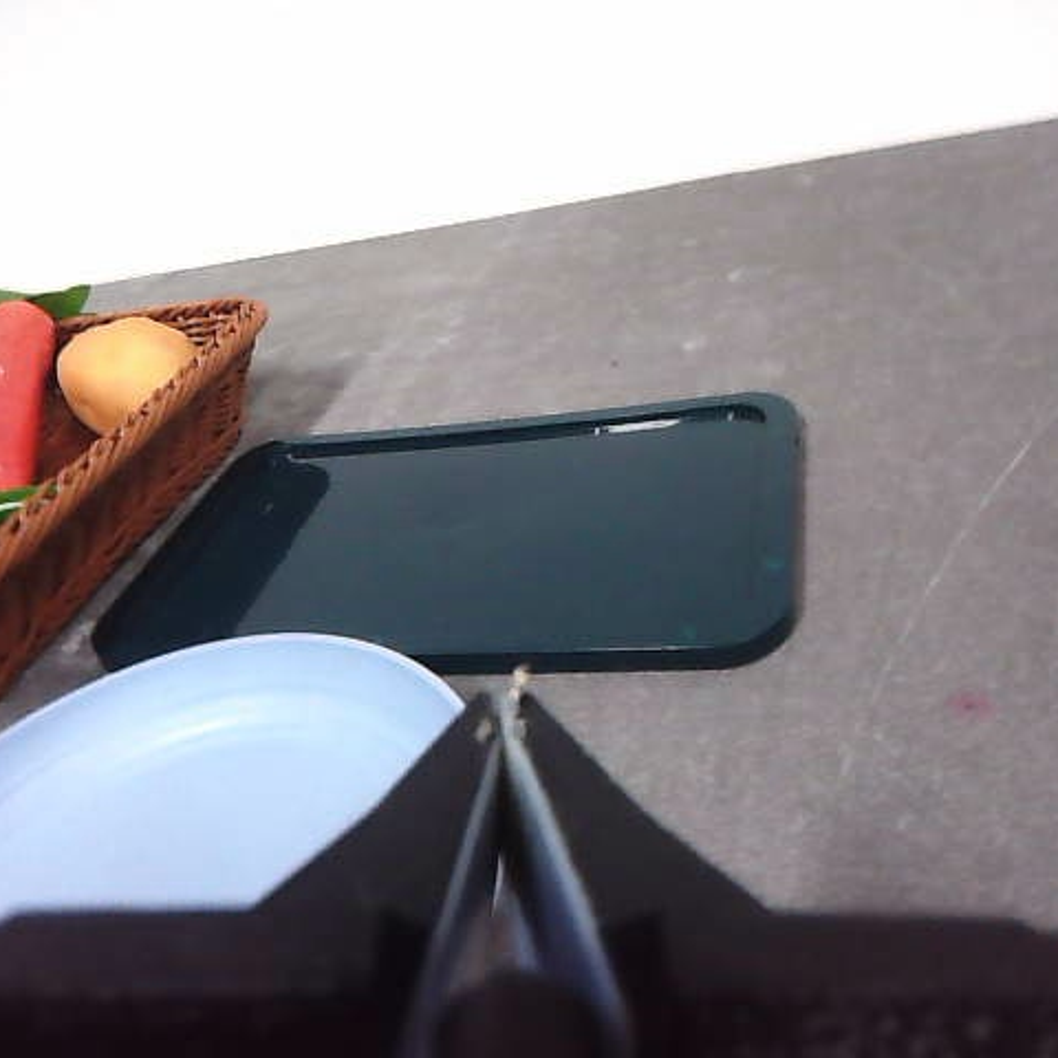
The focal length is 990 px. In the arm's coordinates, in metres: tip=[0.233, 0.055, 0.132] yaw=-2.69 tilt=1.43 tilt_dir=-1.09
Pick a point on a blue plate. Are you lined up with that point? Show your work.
Blue plate: pixel (192, 776)
Going straight down, the gripper lands: below the image
Error right in the image ≈ -0.122 m
Error up in the image ≈ 0.142 m
Image right, in the arm's axes = (cos(yaw), sin(yaw)) = (cos(-2.69), sin(-2.69)) = (-0.900, -0.436)
Image up, in the arm's axes = (-sin(yaw), cos(yaw)) = (0.436, -0.900)
Move = error right * image right + error up * image up = -0.122 * (-0.900, -0.436) + 0.142 * (0.436, -0.900) = (0.172, -0.075) m
New position = tip + move = (0.233, 0.055) + (0.172, -0.075) = (0.405, -0.020) m
Distance to move = sqrt(0.172^2 + (-0.075)^2) = 0.188 m
Lined up (within 0.02 m)? 0.188 >= 0.02, so no
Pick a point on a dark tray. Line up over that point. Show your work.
Dark tray: pixel (624, 538)
Going straight down, the gripper lands: below the image
Error right in the image ≈ 0.025 m
Error up in the image ≈ 0.223 m
Image right, in the arm's axes = (cos(yaw), sin(yaw)) = (cos(-2.69), sin(-2.69)) = (-0.900, -0.436)
Image up, in the arm's axes = (-sin(yaw), cos(yaw)) = (0.436, -0.900)
Move = error right * image right + error up * image up = 0.025 * (-0.900, -0.436) + 0.223 * (0.436, -0.900) = (0.075, -0.212) m
New position = tip + move = (0.233, 0.055) + (0.075, -0.212) = (0.308, -0.157) m
Distance to move = sqrt(0.075^2 + (-0.212)^2) = 0.225 m
Lined up before moving (within 0.02 m)? 0.225 >= 0.02, so no
